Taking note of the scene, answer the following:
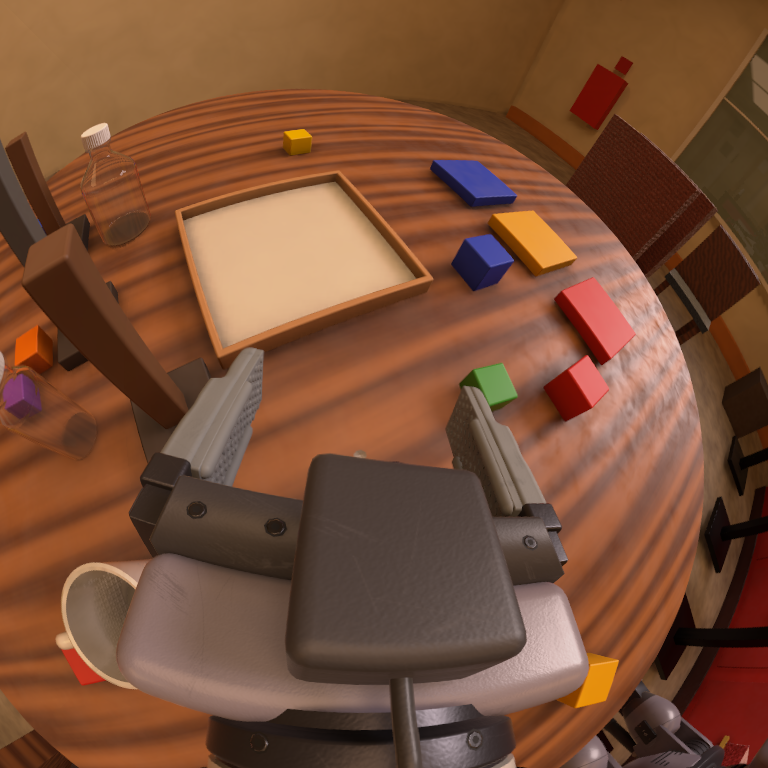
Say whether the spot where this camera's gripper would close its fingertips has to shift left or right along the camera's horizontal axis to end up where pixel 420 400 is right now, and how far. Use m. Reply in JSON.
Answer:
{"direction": "right", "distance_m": 0.042}

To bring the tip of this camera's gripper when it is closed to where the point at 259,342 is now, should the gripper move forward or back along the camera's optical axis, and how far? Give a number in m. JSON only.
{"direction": "forward", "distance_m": 0.085}

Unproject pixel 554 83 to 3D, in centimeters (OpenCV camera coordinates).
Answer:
(208.6, -367.6, 246.6)

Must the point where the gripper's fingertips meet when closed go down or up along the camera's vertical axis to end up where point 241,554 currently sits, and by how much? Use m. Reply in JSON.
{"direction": "down", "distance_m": 0.029}

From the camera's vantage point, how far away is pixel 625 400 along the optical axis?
1.118ft

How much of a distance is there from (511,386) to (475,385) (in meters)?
0.033

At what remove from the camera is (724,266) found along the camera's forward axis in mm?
1113

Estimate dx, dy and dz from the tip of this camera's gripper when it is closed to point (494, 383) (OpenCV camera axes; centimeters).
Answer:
(10.2, -0.4, 10.6)

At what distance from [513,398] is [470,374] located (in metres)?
0.042

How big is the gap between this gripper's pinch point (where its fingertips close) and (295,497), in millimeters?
112

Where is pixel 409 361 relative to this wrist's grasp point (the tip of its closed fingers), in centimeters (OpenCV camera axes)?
(3.3, -2.4, 13.1)

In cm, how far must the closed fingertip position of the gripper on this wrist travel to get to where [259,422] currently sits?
11.8

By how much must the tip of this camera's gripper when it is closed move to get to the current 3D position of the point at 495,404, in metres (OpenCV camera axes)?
(0.101, 0.013, 0.099)

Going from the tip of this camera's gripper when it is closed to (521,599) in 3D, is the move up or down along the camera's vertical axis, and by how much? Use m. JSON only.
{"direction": "down", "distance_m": 0.042}

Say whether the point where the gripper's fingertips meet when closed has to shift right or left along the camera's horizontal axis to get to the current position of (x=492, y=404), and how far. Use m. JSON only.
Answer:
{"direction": "right", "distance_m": 0.098}

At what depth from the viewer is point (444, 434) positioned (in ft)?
0.878

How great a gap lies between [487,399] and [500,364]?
0.039 meters

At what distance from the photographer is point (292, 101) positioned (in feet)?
1.641

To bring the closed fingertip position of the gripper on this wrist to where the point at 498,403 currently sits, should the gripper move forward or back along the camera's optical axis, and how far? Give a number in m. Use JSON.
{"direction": "forward", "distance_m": 0.100}

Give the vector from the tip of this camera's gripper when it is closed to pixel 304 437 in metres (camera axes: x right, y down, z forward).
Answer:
(-0.048, 0.036, 0.083)
